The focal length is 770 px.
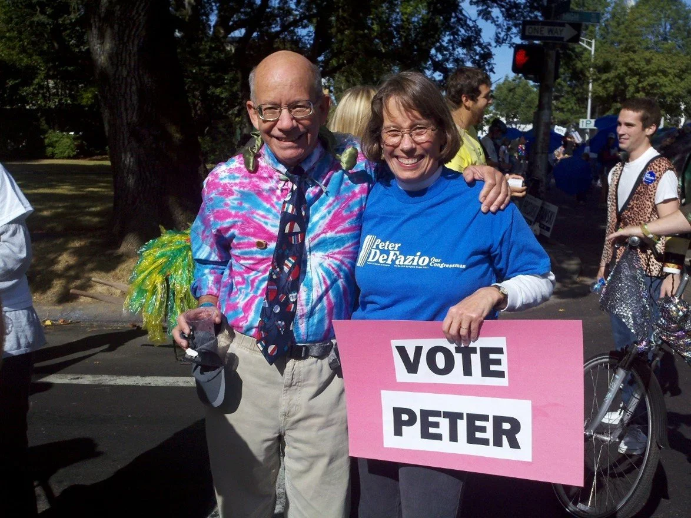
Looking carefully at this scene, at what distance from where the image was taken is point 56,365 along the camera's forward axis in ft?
21.4

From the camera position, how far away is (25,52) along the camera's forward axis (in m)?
32.7

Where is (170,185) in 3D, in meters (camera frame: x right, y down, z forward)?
(-2.21, -0.93, 9.70)

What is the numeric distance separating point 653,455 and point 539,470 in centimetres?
156

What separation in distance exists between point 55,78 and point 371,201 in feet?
130

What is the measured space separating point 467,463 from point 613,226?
276 cm

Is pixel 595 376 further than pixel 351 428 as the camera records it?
Yes

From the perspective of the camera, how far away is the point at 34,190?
18.7 meters

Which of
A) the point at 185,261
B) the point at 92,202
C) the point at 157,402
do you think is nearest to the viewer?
the point at 185,261

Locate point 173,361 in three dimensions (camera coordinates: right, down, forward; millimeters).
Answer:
(-1473, 882, 6594)

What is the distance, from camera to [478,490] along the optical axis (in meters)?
4.08

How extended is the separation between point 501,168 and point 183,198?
13.2 ft

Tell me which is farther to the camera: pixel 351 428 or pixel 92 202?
pixel 92 202

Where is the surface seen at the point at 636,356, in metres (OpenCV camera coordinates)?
(1.41, 0.47, 3.72)

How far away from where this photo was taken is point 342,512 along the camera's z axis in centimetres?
268

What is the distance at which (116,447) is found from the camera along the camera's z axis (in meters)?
4.73

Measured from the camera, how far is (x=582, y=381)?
2.26 metres

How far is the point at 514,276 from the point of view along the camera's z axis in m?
2.41

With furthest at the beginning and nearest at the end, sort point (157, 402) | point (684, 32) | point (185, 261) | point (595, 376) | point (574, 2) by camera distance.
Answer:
1. point (684, 32)
2. point (574, 2)
3. point (157, 402)
4. point (595, 376)
5. point (185, 261)

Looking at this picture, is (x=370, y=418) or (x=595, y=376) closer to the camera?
(x=370, y=418)

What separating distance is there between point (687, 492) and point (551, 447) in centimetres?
220

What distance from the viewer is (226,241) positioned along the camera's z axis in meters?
2.62

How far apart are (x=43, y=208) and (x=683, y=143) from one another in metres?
12.2
